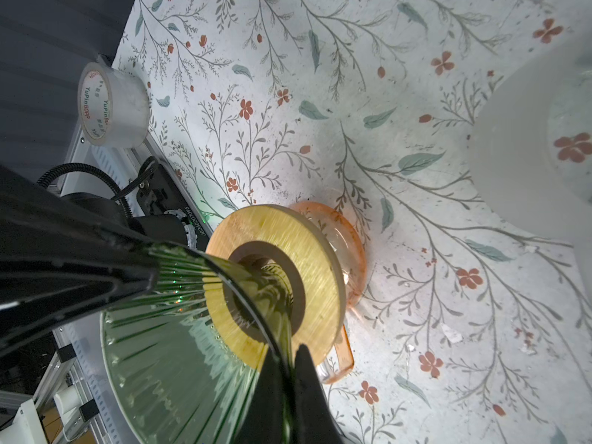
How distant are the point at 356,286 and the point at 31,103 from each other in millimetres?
539

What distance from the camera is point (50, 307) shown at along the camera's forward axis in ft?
0.283

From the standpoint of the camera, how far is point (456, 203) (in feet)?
0.609

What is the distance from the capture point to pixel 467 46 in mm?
172

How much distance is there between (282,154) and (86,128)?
0.301 metres

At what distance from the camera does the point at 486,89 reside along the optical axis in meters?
0.170

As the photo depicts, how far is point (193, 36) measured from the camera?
28.4 centimetres

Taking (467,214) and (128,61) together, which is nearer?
(467,214)

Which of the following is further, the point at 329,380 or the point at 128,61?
the point at 128,61

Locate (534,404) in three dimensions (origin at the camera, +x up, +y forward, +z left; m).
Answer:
(-0.118, 0.179, -0.164)

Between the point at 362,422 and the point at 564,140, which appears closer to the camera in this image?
the point at 564,140

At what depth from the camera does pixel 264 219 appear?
14.7 cm

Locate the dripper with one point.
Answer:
(177, 346)

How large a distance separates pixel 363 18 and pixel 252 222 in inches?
7.14

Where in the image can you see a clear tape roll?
(112, 111)

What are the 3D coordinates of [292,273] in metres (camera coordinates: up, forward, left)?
(-0.027, 0.141, 0.002)

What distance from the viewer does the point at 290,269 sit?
0.142 m

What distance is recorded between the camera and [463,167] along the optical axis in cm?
18.1

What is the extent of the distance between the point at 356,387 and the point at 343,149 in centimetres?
20.7
